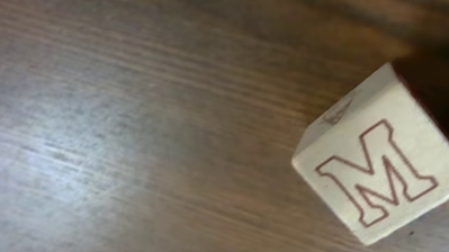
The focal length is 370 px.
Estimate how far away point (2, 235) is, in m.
0.167
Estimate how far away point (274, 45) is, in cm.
10.7
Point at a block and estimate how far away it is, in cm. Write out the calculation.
Pixel: (378, 162)
Opposite edges: (326, 203), (432, 121)
Size in pixels = √((432 - 326)² + (203 - 121)²) = 134 px
True size ≈ 3.0 cm
Depth = focal length × true size / size in pixels = 370 × 3.0 / 134 = 8.3 cm
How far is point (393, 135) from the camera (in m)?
0.078
